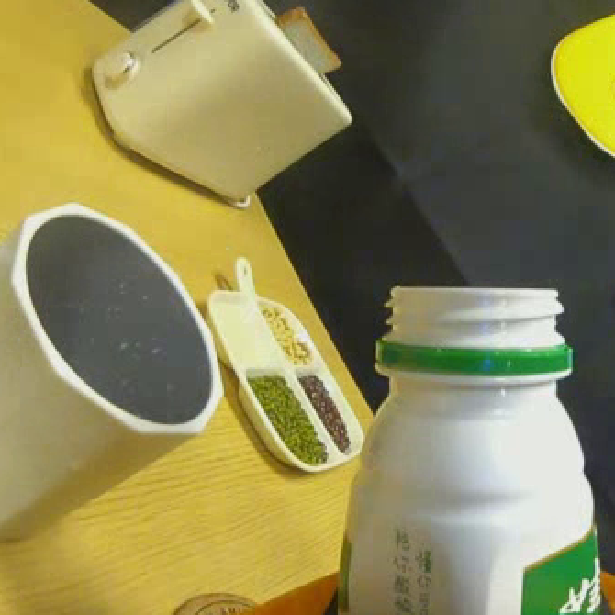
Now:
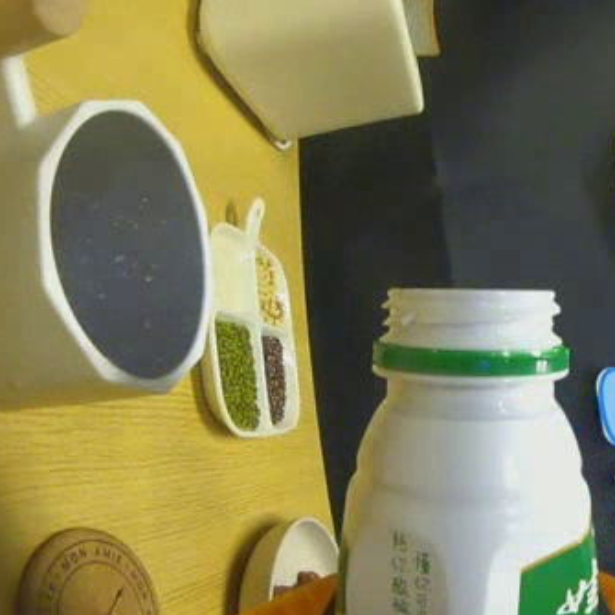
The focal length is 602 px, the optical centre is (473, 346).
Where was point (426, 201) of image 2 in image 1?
[399, 199]
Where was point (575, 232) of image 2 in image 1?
[546, 171]
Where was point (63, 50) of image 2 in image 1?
out of view
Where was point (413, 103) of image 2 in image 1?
[342, 118]
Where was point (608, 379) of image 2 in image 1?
out of view
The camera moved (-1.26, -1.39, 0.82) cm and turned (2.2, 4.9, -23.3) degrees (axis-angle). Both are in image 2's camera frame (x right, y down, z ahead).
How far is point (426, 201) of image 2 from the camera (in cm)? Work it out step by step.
Match in image 1: (399, 199)
Lens distortion: too large to triangulate
Estimated depth ≈ 80.6 cm
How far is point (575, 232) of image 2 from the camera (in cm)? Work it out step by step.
Match in image 1: (546, 171)
Lens distortion: too large to triangulate
Estimated depth ≈ 80.2 cm
